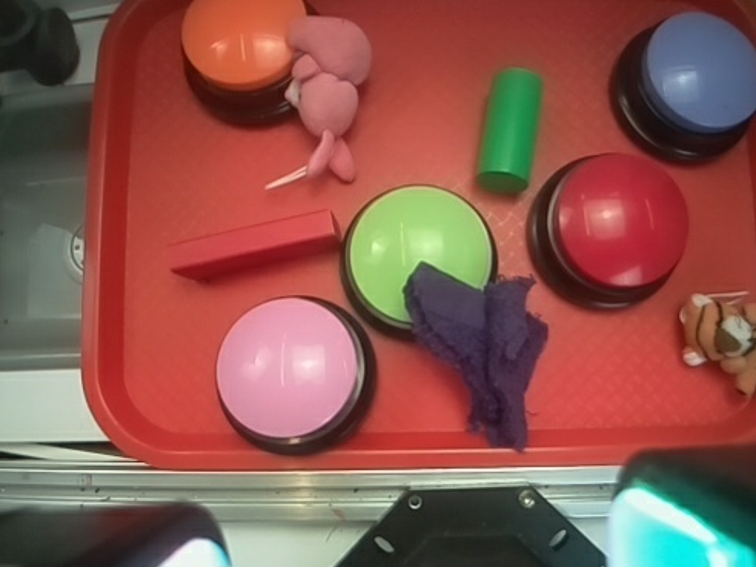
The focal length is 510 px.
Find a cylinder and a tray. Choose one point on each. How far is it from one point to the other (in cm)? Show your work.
Cylinder: at (510, 128), depth ≈ 27.1 cm
Tray: at (128, 283), depth ≈ 29.0 cm
Offset in the image plane ≈ 23.5 cm
Depth offset = 29.0 − 27.1 = 1.9 cm
Distance = √(offset in the image plane² + depth offset²) = √(23.5² + 1.9²) = 23.6 cm
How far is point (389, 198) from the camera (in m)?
0.26
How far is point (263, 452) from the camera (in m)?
0.27
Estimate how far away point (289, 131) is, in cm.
29.4
